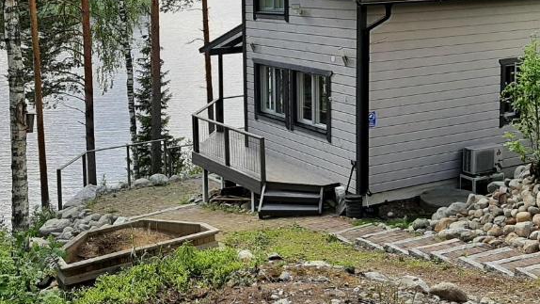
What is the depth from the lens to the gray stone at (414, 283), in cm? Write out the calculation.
Edge pixels: (395, 281), (429, 288)
Actual span across the view ~ 28.9 cm
Span in pixels = sqrt((429 - 395)**2 + (288 - 281)**2) = 35 px
Focal length ~ 630 px
Depth = focal length * actual span / span in pixels = 630 * 28.9 / 35 = 520.2 cm
